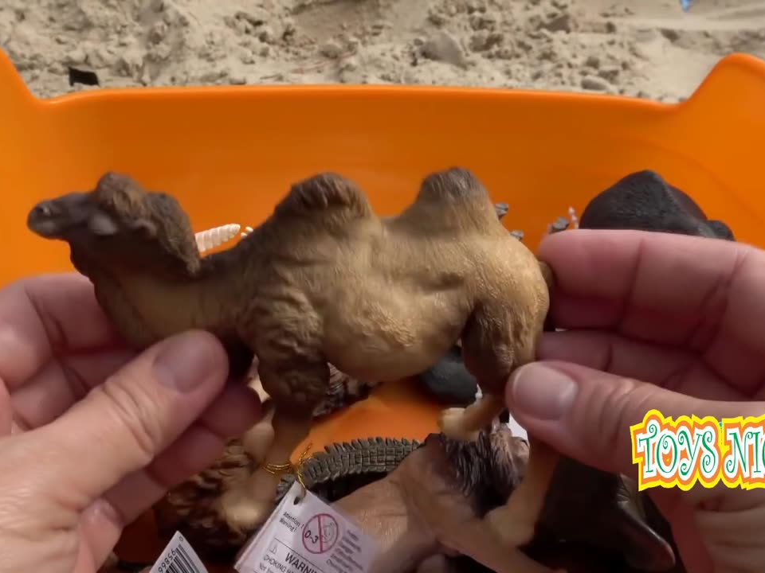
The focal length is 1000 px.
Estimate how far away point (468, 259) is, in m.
0.261
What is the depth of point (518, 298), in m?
0.265
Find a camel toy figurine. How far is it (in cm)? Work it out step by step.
Location: (324, 302)
Edge pixels: (30, 228), (532, 351)
Span in the image = sqrt((532 - 30)^2 + (351 - 228)^2) = 517 px
True span ≈ 13.5 cm
Distance = focal length * true span / span in the image = 1000 * 13.5 / 517 = 26.1 cm
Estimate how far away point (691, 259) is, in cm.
30.9
